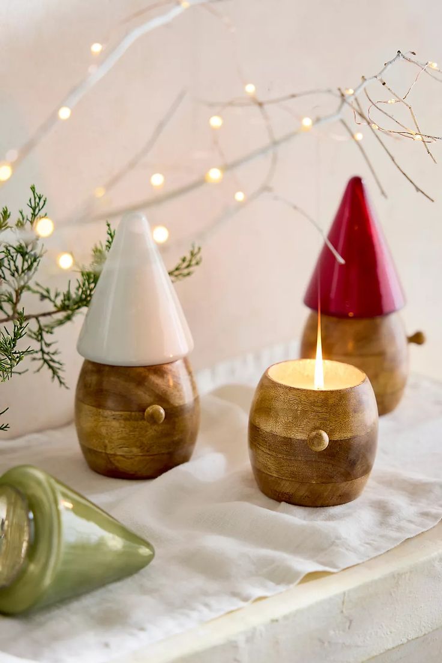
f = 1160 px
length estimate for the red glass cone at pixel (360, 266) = 4.4 in
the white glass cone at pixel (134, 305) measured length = 4.2 in
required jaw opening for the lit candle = 3.4 in
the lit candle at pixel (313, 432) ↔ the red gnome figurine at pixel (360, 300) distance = 7.5 in
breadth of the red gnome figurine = 2.9 in
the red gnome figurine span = 7.5 in
